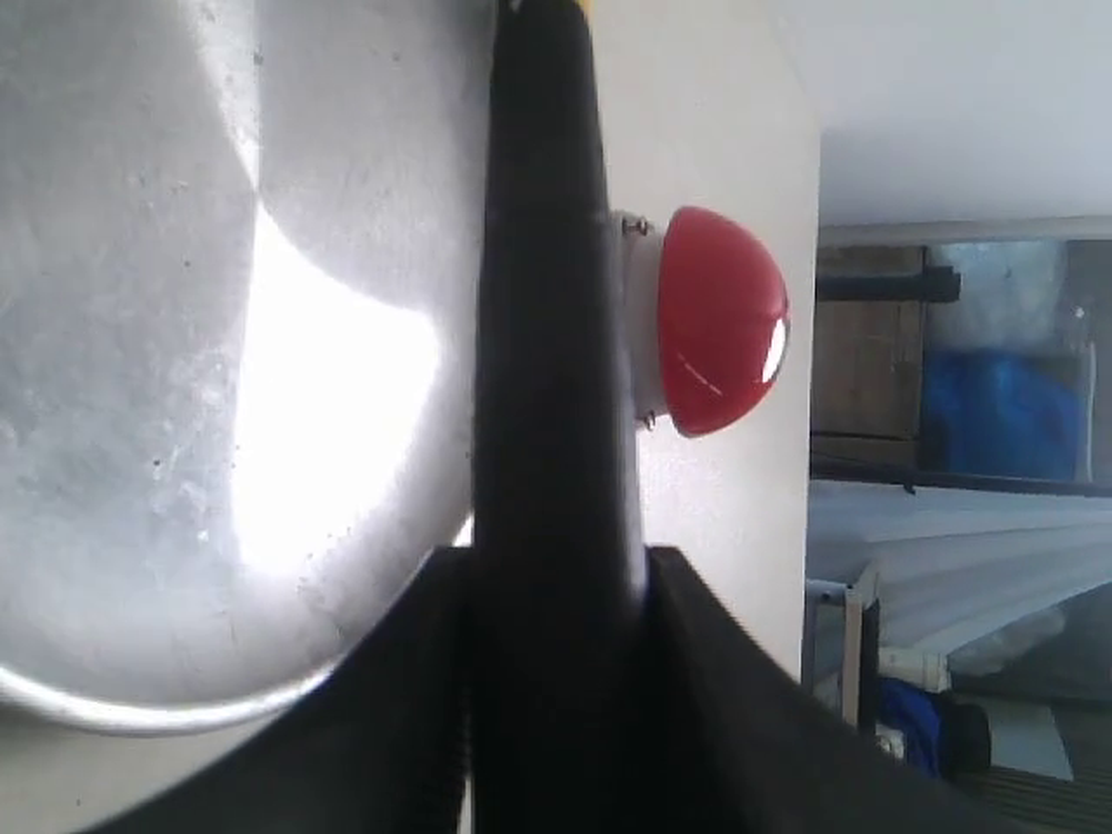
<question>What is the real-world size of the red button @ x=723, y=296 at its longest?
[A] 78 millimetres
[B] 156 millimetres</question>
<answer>[A] 78 millimetres</answer>
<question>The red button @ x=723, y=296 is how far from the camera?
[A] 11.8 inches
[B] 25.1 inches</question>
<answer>[A] 11.8 inches</answer>
